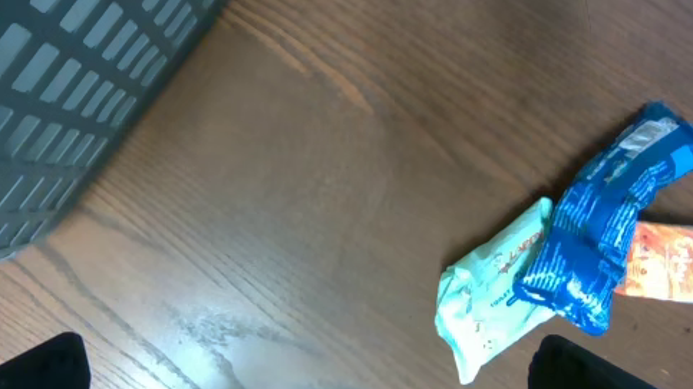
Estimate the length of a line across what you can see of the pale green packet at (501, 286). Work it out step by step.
True size: about 6.6 cm
Edges: (473, 251), (533, 326)
Size in pixels = sqrt((533 - 473)^2 + (326 - 251)^2) = 96 px
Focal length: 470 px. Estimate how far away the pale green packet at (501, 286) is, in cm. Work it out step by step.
Depth = focal length * true size / size in pixels = 470 * 6.6 / 96 = 32.3 cm
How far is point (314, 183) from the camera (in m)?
0.372
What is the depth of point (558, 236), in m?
0.315
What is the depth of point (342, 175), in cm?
37.1
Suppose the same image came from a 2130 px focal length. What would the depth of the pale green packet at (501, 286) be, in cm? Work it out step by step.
Depth = focal length * true size / size in pixels = 2130 * 6.6 / 96 = 146.4 cm
